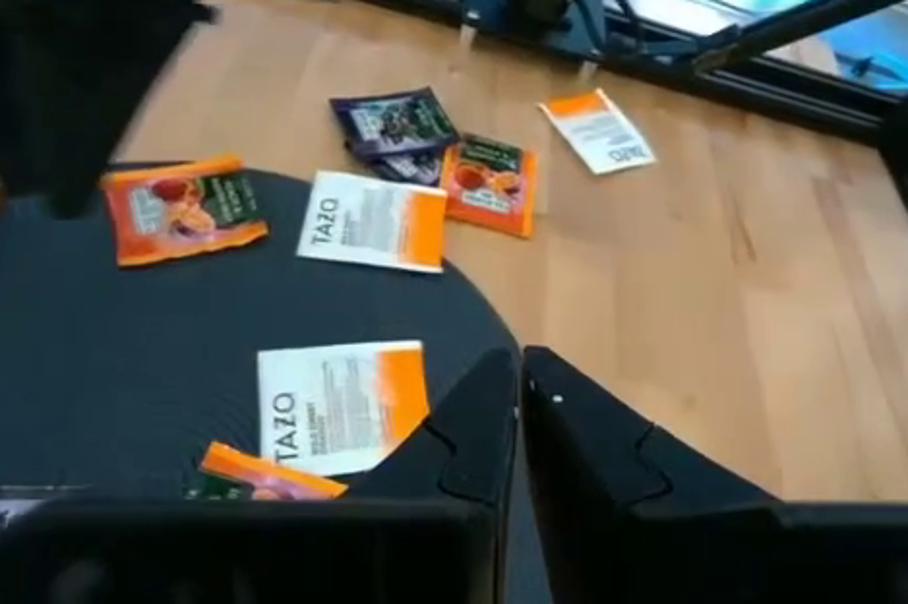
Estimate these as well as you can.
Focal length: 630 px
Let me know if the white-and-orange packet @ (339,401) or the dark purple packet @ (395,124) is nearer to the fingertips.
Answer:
the white-and-orange packet
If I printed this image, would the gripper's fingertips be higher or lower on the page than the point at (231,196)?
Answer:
lower
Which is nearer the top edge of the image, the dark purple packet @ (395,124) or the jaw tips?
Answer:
the dark purple packet @ (395,124)
